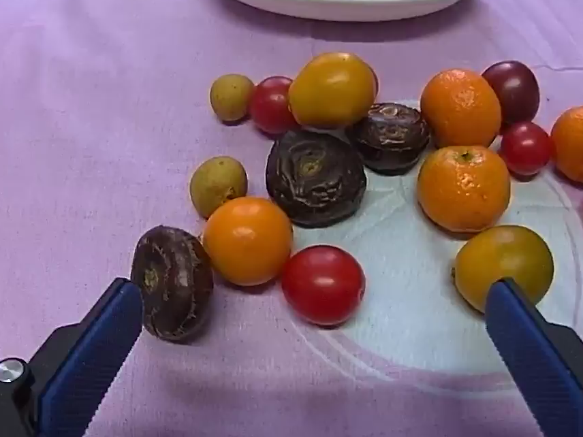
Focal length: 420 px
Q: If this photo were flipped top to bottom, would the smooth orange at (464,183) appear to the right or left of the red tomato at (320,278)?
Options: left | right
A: right
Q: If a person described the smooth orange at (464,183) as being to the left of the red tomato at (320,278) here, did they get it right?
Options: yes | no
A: no
